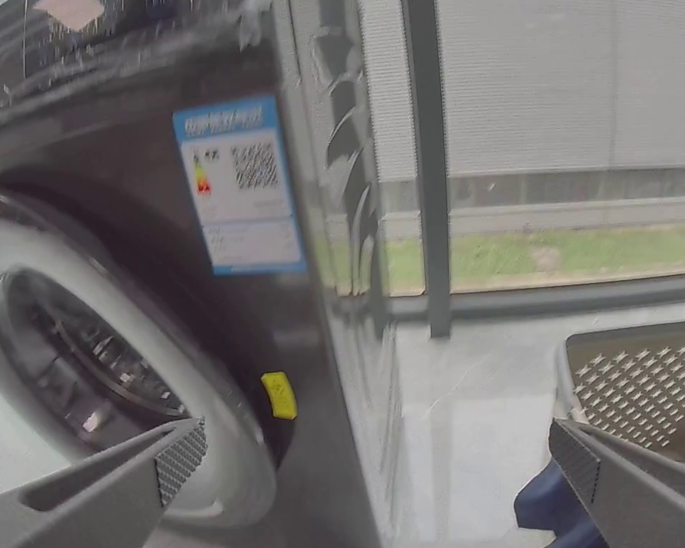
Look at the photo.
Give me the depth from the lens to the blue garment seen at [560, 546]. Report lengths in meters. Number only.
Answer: 0.325
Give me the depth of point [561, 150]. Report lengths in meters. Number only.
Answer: 0.879
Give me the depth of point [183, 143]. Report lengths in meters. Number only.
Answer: 0.206
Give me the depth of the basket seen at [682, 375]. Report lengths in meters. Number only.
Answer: 0.477
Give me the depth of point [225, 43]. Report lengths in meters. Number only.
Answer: 0.169
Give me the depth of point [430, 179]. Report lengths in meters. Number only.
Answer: 0.821
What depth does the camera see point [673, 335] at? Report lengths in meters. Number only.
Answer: 0.450
